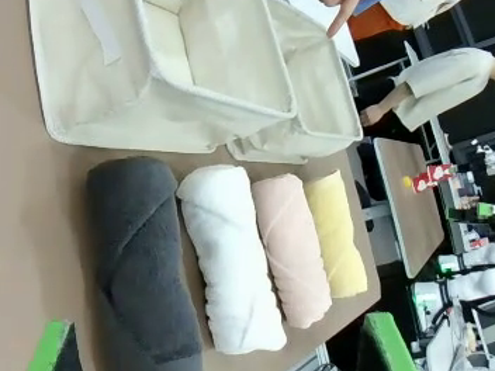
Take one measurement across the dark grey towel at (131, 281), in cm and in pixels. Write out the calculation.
Real size ≈ 7.3 cm
Edges: (98, 287), (180, 274)
Size in the image = √((180 - 98)² + (287 - 274)²) = 83 px
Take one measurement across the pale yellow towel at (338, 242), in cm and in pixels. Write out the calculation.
Real size ≈ 20.8 cm
Edges: (322, 179), (352, 295)
Size in the image = √((352 - 322)² + (295 - 179)²) = 120 px
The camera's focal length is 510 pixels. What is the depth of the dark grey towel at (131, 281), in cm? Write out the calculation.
Depth = focal length × real size / size in the image = 510 × 7.3 / 83 = 44.9 cm
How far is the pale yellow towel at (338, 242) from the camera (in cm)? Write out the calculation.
Depth = focal length × real size / size in the image = 510 × 20.8 / 120 = 88.4 cm
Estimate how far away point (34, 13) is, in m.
0.461
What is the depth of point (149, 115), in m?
0.468
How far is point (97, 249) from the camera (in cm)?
44.3
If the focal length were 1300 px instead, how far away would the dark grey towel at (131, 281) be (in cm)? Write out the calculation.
Depth = focal length × real size / size in the image = 1300 × 7.3 / 83 = 114.3 cm
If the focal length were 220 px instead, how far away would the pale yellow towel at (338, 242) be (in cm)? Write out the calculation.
Depth = focal length × real size / size in the image = 220 × 20.8 / 120 = 38.1 cm
